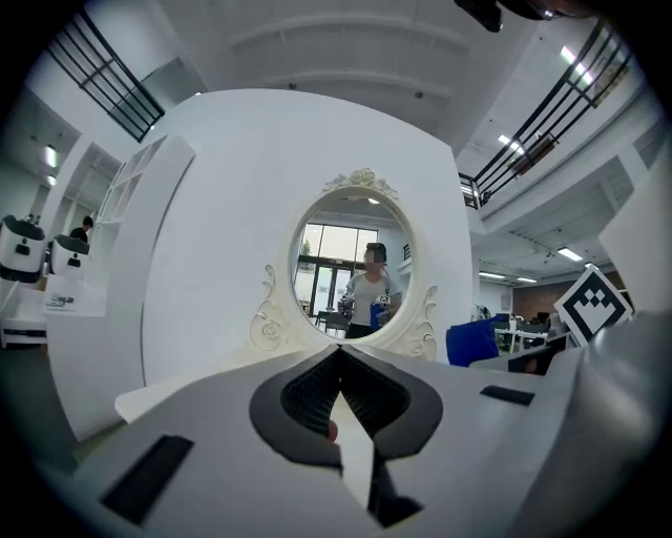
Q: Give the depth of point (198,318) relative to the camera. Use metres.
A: 0.524 metres.
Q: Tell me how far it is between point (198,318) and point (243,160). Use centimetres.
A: 79.8 centimetres.
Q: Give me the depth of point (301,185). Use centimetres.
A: 59.9 centimetres.
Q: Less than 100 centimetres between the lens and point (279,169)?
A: Yes.
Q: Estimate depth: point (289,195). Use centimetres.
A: 59.1 centimetres.
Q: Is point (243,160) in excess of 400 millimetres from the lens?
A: Yes.
